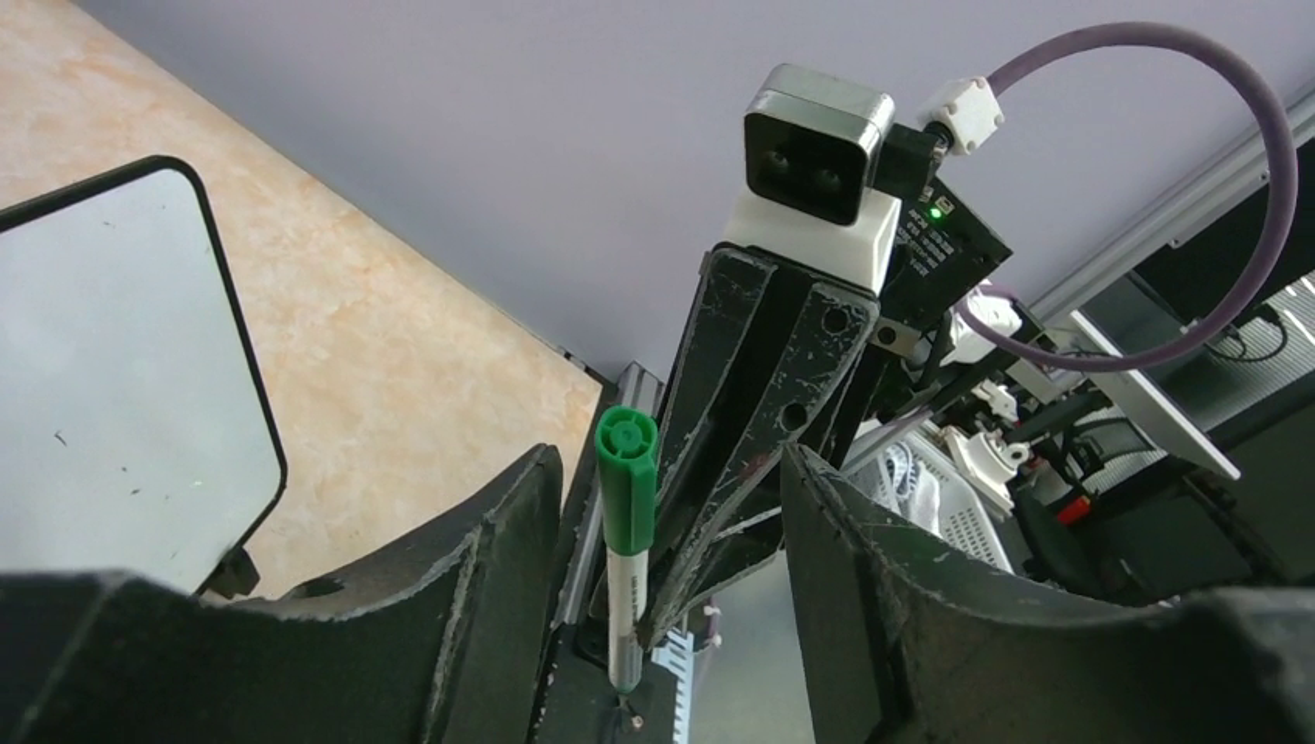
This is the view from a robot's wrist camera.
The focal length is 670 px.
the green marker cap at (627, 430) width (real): 1.1 cm
